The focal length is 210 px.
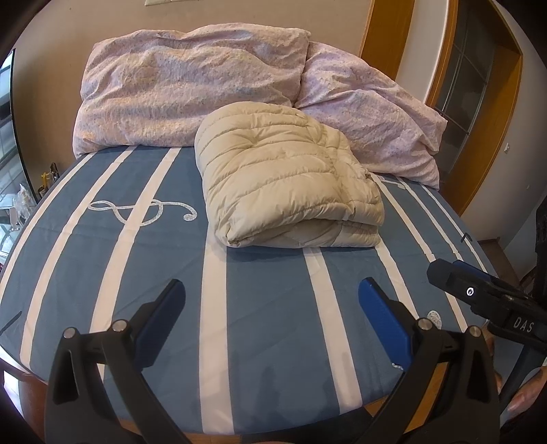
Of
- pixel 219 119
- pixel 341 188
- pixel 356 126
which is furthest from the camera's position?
pixel 356 126

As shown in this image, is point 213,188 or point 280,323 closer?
point 280,323

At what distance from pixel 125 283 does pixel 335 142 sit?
0.43 meters

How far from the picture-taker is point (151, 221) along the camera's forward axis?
272 mm

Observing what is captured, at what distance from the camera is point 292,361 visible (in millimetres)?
176

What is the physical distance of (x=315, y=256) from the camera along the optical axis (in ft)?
0.93

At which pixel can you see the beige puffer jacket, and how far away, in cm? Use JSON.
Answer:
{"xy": [287, 178], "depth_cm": 24.8}

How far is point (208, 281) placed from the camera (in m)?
0.23

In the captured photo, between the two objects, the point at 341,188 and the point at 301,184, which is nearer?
the point at 301,184

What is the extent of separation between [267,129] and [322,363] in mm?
343

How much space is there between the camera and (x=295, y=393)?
0.491 feet

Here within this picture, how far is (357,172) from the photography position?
307 mm

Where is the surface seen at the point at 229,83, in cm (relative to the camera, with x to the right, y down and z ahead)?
(-9.9, -32.4, 40.4)

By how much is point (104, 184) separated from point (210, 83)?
12.69 inches

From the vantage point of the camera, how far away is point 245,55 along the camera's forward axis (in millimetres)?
377

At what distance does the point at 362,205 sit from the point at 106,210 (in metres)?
0.40

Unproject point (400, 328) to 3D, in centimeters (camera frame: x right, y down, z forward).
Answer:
(5.1, 4.2, 6.5)

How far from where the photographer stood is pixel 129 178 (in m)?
0.34

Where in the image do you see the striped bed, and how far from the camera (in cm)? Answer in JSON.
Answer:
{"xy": [267, 324], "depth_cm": 20.2}

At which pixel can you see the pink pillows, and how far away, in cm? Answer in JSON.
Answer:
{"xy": [191, 89], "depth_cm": 39.5}
